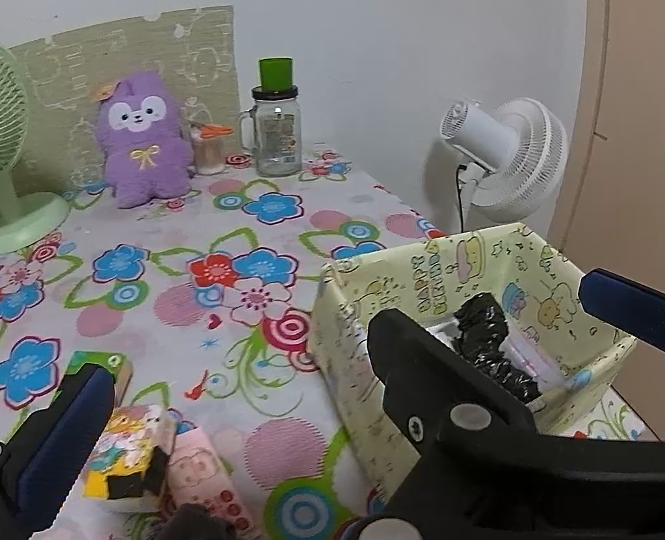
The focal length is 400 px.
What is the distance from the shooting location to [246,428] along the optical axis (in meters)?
0.27

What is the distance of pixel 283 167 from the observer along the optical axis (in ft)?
2.04

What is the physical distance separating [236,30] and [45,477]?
0.71 meters

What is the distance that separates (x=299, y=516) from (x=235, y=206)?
1.392ft

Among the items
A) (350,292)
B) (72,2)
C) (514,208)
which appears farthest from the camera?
(514,208)

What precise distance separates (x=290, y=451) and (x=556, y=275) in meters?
0.25

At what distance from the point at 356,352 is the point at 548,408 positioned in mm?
112

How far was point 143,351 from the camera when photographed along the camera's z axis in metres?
0.33

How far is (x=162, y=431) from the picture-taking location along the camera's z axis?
0.23 meters

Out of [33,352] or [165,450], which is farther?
[33,352]

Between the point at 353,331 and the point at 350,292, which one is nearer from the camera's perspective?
the point at 353,331

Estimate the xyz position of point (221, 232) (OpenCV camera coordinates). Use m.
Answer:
(-0.139, -0.047, 0.490)

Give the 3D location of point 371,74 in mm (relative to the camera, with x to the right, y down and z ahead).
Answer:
(90, -396, 749)

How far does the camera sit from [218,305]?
37.9cm

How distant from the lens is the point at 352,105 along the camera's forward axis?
770mm

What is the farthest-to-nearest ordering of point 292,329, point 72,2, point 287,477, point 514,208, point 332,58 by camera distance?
point 514,208 > point 332,58 > point 72,2 > point 292,329 > point 287,477

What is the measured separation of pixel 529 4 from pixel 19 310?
4.086 feet

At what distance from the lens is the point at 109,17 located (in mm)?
480

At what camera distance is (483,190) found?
2.689 ft

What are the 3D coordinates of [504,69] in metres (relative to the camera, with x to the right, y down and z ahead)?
(0.465, -0.507, 0.879)

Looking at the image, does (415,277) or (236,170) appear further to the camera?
(236,170)

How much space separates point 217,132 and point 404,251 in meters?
0.42

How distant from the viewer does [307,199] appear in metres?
0.56
